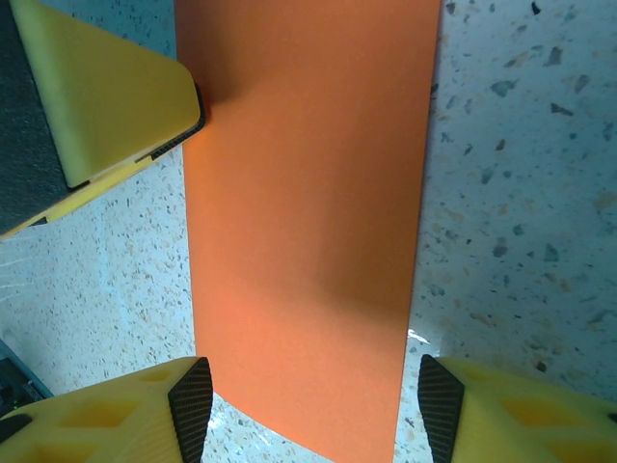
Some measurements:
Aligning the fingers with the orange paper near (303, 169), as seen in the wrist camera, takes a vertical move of 4.0 centimetres up.
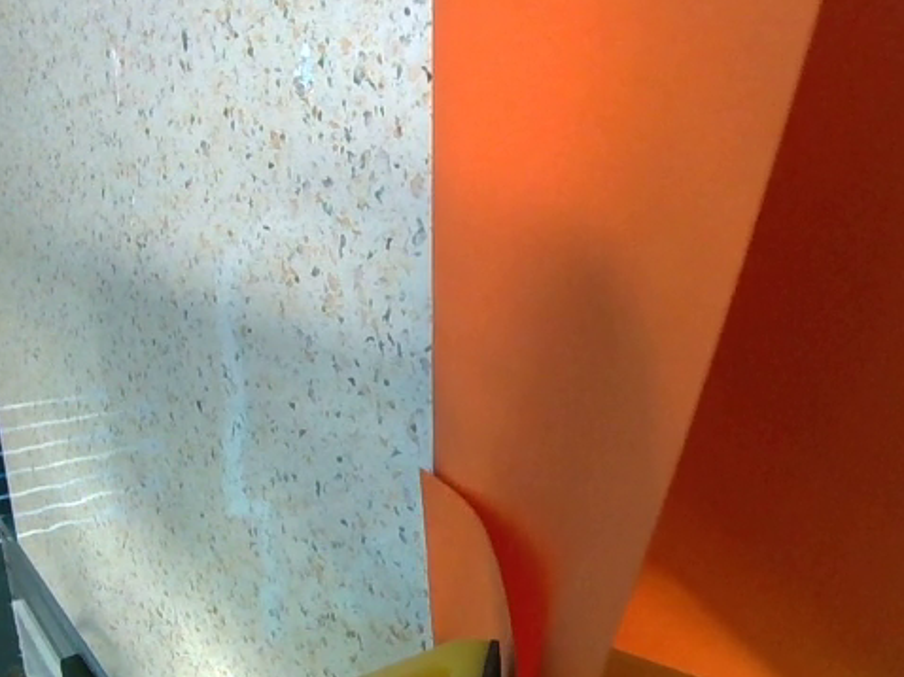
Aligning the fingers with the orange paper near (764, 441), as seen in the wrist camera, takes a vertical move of 2.6 centimetres up.
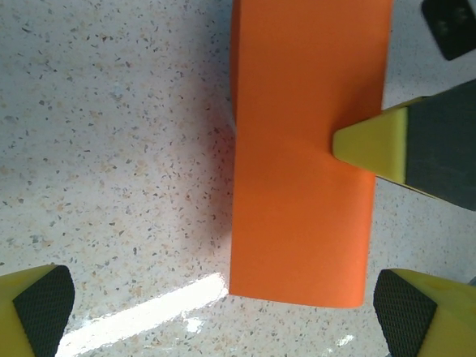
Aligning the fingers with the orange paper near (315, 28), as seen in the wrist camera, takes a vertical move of 6.2 centimetres up.
